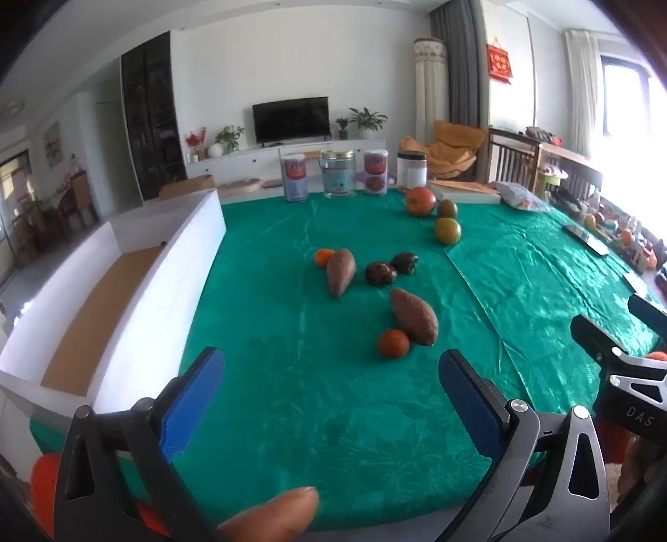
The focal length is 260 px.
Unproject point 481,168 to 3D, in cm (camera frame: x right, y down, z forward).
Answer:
(159.7, -113.6, 220.9)

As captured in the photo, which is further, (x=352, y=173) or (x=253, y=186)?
(x=253, y=186)

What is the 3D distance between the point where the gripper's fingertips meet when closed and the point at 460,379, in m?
0.07

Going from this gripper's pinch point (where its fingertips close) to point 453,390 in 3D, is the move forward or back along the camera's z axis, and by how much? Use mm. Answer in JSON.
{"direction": "back", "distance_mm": 42}

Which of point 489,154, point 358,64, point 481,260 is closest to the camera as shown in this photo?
point 481,260

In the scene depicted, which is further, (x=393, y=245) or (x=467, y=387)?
(x=393, y=245)

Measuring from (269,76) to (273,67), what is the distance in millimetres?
128

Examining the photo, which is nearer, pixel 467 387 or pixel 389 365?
pixel 467 387

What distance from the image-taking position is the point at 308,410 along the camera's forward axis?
0.701 ft

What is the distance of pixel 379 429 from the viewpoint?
192 mm

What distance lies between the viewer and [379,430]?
19.2cm

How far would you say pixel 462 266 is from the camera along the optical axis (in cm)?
38.0

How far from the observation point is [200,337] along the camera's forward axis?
0.29m

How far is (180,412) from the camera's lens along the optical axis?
2.53 inches

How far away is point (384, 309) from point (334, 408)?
0.470 feet

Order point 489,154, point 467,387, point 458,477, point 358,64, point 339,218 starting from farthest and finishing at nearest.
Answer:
point 358,64
point 489,154
point 339,218
point 458,477
point 467,387

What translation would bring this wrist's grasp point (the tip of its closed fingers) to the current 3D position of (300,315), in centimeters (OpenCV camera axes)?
(-3.6, 1.4, 18.5)

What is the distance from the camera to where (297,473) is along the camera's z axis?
0.534ft

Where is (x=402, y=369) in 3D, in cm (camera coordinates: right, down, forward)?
(7.4, 9.4, 24.3)

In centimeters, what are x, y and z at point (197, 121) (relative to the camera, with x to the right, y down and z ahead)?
(-159.6, -186.5, 240.8)

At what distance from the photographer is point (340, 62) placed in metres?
2.21

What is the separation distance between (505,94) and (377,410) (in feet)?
10.06

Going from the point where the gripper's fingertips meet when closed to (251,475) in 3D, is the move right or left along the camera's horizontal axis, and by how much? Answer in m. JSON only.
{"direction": "left", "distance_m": 0.065}

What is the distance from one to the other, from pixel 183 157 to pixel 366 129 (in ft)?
7.26

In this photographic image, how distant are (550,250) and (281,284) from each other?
0.56 meters

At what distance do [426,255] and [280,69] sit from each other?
3.02 meters

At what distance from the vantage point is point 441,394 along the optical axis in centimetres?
21.3
